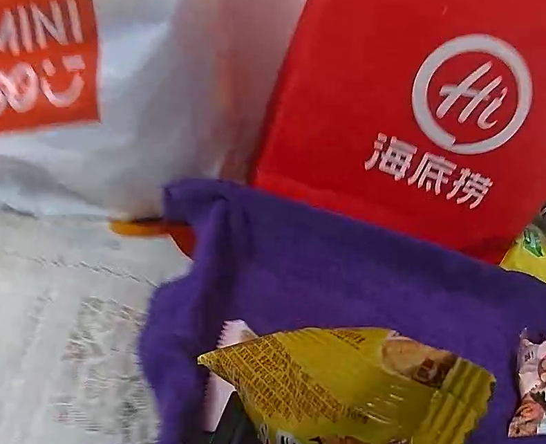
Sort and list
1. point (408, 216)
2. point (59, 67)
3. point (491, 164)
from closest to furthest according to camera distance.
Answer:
point (59, 67) < point (491, 164) < point (408, 216)

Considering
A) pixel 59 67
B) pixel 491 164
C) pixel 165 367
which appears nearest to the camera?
pixel 165 367

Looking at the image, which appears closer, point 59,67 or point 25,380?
point 25,380

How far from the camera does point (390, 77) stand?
0.248m

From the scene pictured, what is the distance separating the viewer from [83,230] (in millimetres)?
262

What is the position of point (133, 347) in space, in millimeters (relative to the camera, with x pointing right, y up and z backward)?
(-72, -61, -201)

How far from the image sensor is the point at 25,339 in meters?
0.184

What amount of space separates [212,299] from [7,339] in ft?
0.364

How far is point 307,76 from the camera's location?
0.252 metres

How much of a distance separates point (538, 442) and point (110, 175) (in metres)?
0.321

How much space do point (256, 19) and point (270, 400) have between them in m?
0.313

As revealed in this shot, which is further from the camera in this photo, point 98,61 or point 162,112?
point 162,112

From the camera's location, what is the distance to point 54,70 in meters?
0.204

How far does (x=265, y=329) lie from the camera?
0.238 metres

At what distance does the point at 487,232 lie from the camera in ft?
1.022

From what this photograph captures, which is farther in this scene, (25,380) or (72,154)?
(72,154)

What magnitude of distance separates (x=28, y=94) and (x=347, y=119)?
19.6 centimetres

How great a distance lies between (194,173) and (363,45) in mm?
135

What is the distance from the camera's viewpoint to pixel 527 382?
0.230m

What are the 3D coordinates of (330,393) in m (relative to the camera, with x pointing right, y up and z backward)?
(0.012, -0.035, -0.082)

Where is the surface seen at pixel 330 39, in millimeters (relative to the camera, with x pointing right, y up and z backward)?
(31, 110, -236)

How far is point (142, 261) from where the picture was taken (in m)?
0.255

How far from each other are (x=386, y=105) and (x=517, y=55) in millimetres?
95
